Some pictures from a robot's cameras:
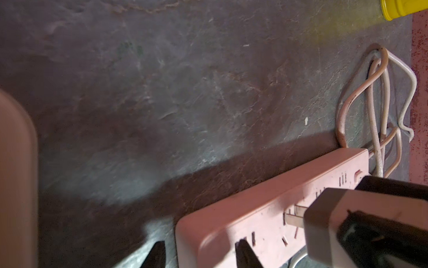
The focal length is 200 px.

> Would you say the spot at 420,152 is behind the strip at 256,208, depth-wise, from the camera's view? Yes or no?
Yes
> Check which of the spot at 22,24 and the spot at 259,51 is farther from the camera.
The spot at 259,51
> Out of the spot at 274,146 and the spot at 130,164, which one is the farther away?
The spot at 274,146
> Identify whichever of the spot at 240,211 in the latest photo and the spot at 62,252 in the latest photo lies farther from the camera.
The spot at 240,211 in the latest photo
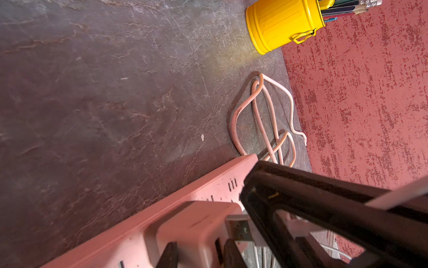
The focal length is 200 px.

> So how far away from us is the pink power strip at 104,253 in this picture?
Approximately 9.3 cm
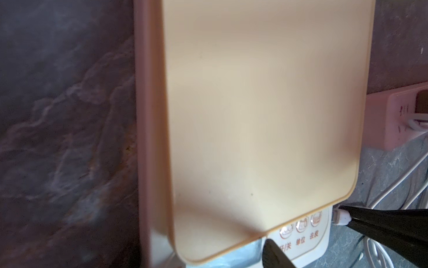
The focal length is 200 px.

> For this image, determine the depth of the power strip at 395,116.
Approximately 17.3 cm
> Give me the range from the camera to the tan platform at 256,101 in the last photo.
Approximately 8.3 cm
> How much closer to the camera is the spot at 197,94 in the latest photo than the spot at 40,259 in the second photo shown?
2.3 cm
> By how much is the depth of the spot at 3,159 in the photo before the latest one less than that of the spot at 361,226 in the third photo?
7.4 cm
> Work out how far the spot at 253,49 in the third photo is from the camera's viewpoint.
Approximately 8.1 cm
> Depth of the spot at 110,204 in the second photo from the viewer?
Approximately 12.5 cm
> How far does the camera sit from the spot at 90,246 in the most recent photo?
Approximately 8.3 cm
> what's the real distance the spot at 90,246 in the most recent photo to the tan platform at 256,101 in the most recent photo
Approximately 9.3 cm
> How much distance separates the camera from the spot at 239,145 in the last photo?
Approximately 8.1 cm
